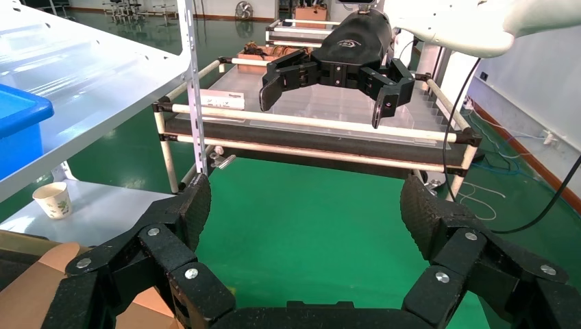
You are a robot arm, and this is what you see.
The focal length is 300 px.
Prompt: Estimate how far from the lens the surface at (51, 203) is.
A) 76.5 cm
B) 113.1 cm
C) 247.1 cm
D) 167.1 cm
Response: A) 76.5 cm

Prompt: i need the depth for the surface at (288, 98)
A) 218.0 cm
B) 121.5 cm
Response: B) 121.5 cm

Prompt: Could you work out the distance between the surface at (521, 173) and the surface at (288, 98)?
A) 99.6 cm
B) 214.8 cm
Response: B) 214.8 cm

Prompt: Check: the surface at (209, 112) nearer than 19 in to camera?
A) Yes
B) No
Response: B) No

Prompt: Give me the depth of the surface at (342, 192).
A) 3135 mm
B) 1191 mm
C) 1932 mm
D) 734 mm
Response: D) 734 mm

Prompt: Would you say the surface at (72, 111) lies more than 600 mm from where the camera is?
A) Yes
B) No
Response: B) No

